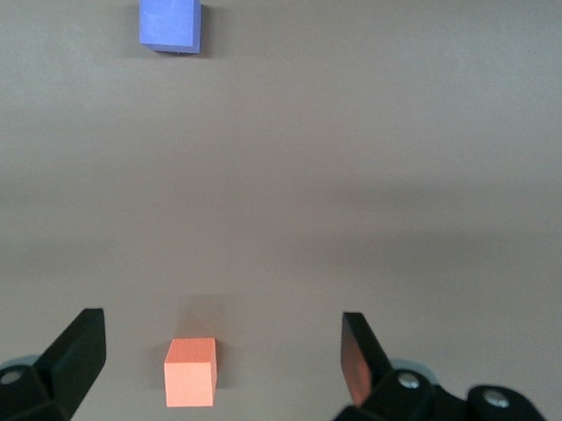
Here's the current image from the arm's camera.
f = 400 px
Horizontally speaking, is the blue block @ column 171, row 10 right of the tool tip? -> no
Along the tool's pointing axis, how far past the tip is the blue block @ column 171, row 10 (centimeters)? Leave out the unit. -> 30.8
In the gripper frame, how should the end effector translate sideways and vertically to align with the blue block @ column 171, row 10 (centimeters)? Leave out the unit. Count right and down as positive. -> -7.8, -20.6
